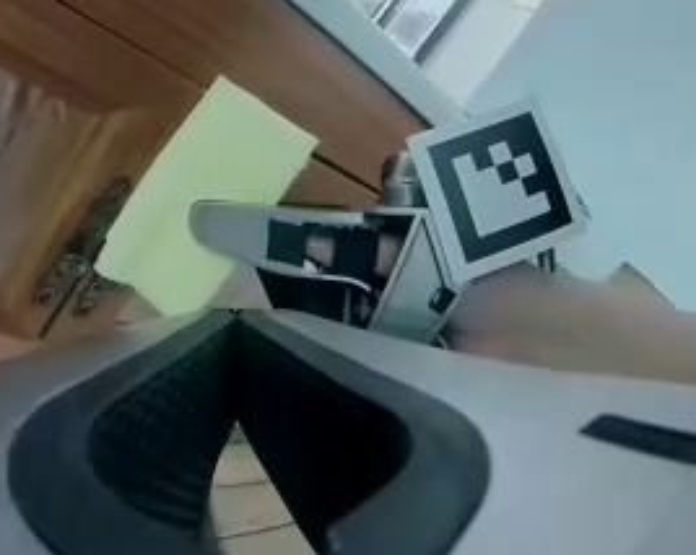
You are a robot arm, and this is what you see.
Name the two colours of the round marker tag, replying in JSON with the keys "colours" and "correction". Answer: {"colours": ["black", "white"], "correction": "The marker tag is square, not round."}
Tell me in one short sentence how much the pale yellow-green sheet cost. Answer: I can't tell the sheet's cost from a photo.
Estimate the distance between the camera and the surface at (81, 125). Give it in cm. Answer in JSON. Answer: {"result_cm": 18.1}
Let me know the depth of the surface at (359, 50). Give it in cm. Answer in JSON. Answer: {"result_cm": 22.7}
Which is the more faraway one, the surface at (253, 3) or the surface at (136, 138)? Answer in JSON. Answer: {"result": "surface at (136, 138)"}
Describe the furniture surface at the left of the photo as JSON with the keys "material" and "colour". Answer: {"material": "wood", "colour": "brown"}
Compute the depth of the spot at (209, 182) in camera coordinates. Give it in cm. Answer in JSON. Answer: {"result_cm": 21.1}
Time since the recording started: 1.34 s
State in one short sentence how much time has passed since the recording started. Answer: 1.34 s have passed since the recording started.
